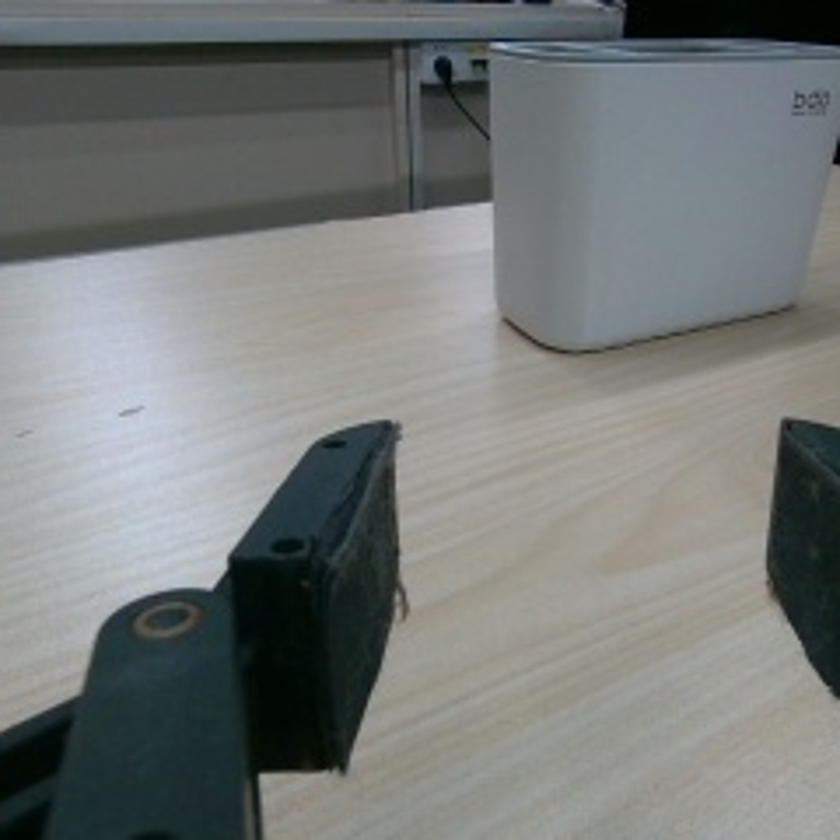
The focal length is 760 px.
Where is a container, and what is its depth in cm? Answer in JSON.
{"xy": [670, 173], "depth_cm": 28.6}
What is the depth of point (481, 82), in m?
1.621
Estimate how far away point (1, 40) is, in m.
1.205
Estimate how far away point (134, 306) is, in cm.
35.0
